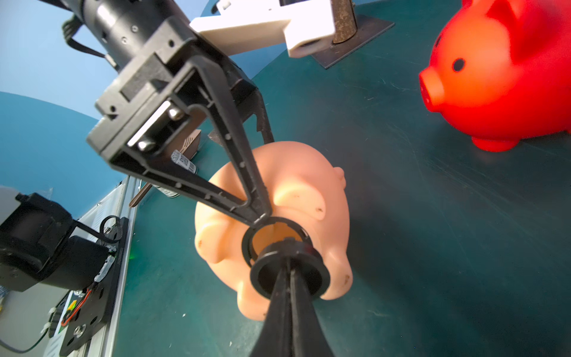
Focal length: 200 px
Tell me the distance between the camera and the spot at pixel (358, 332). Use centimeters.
14.2cm
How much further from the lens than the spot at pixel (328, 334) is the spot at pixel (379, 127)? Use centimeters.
10.0cm
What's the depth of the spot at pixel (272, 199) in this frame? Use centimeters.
12.0cm
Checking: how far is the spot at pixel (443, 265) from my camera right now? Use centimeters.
14.3cm
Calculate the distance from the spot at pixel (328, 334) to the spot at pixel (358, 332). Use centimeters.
2.2cm
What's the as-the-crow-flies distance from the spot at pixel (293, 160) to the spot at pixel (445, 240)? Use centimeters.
13.0cm
